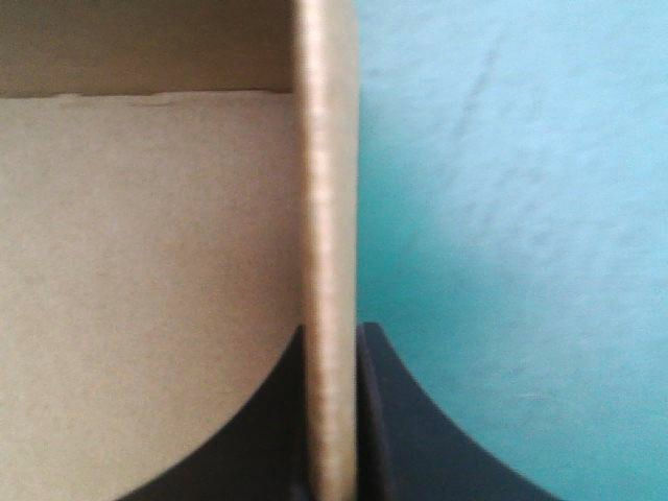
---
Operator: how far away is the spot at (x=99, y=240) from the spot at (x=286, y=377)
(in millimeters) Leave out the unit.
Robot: 111
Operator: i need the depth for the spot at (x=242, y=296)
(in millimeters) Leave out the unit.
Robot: 173
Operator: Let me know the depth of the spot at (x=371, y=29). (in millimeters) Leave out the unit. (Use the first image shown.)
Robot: 161
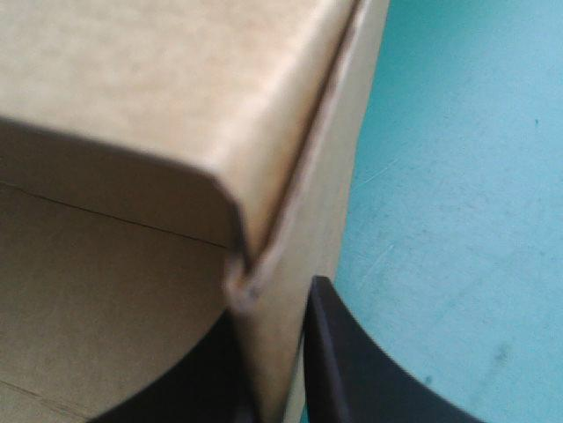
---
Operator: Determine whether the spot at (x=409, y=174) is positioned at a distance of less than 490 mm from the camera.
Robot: yes
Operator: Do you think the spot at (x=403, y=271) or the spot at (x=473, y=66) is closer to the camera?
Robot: spot at (x=403, y=271)
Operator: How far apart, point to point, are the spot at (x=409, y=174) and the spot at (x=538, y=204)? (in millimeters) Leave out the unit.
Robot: 73
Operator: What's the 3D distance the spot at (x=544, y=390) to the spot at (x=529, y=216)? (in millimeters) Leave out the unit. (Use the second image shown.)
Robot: 92
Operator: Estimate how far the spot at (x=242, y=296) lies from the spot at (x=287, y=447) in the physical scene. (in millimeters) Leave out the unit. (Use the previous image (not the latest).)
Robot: 104
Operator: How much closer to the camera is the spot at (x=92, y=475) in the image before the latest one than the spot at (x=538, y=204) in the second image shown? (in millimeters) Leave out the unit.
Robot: 61
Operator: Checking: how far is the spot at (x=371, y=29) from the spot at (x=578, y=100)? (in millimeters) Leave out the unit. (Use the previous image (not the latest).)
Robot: 67
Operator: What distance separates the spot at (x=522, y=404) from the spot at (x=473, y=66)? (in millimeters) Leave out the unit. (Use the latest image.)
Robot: 214
